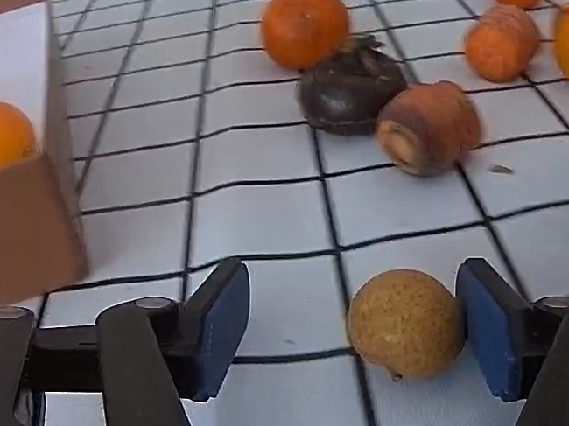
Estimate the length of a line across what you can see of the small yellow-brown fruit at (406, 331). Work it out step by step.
Physical size ≈ 2.6 cm
Edge pixels: (406, 268), (406, 379)
Size in pixels = 379 − 268 = 111 px
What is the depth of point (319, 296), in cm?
18.0
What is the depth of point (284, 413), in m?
0.145
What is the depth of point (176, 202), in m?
0.226
